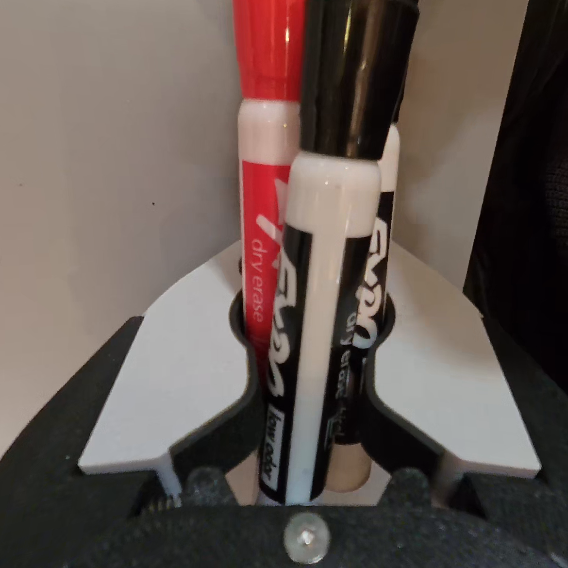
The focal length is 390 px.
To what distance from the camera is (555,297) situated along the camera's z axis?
264mm

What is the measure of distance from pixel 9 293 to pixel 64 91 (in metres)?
0.074

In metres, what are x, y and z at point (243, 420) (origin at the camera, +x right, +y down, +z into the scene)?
(-0.007, 0.025, 0.074)

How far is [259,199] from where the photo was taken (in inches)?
3.22

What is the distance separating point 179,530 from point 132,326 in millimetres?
50

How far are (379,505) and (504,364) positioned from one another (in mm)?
41

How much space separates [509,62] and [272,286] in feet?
0.672

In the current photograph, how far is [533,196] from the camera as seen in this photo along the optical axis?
28.4cm

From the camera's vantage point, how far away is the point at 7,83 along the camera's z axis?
5.28 inches

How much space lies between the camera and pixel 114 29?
5.50 inches

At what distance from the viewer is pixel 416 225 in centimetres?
20.0

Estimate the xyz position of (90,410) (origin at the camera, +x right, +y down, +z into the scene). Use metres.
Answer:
(-0.034, 0.023, 0.075)

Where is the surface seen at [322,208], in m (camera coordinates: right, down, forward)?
(0.007, -0.013, 0.067)

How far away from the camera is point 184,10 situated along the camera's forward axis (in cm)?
14.5

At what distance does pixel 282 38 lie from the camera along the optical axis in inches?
2.66

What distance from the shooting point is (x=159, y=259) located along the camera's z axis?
16.2cm
